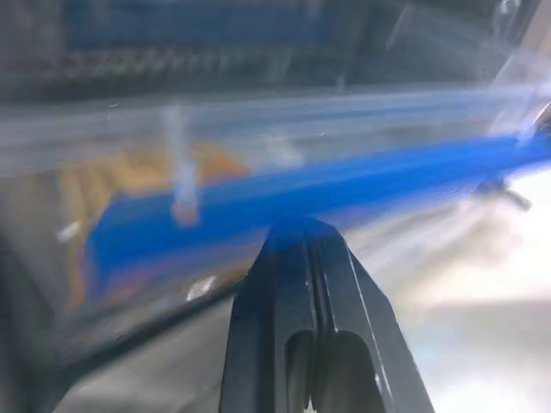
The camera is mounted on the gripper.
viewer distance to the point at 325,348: 6.1 centimeters.
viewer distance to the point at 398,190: 10.2 centimeters.
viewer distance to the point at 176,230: 7.9 centimeters.
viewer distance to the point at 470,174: 11.4 centimeters.
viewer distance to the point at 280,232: 8.2 centimeters.
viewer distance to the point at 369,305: 6.4 centimeters.
